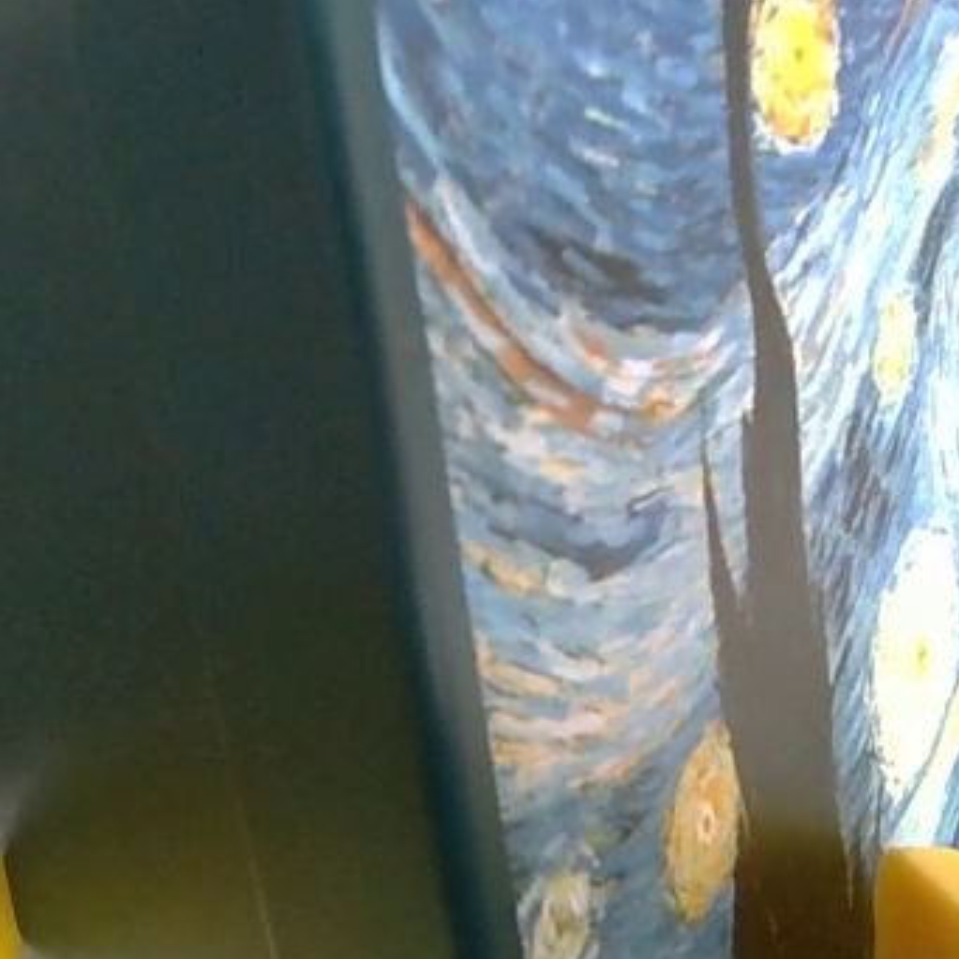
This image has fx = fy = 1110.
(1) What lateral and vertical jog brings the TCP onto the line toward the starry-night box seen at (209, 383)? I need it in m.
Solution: left by 0.011, then up by 0.053
